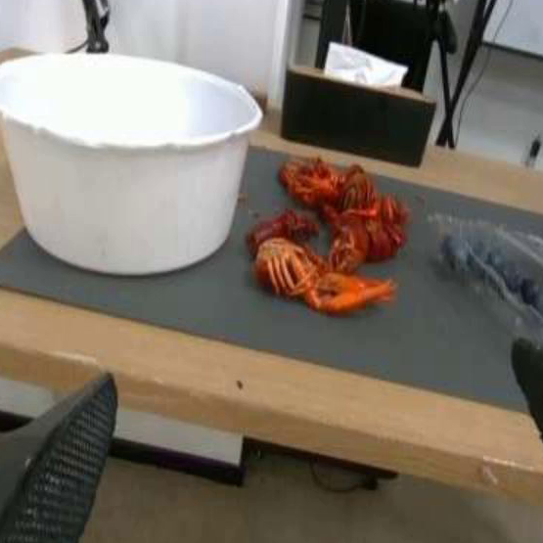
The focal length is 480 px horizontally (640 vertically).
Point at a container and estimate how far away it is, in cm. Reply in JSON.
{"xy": [111, 156], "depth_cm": 33.9}
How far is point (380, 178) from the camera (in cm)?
69.0
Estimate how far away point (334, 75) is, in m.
0.73
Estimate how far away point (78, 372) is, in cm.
33.4
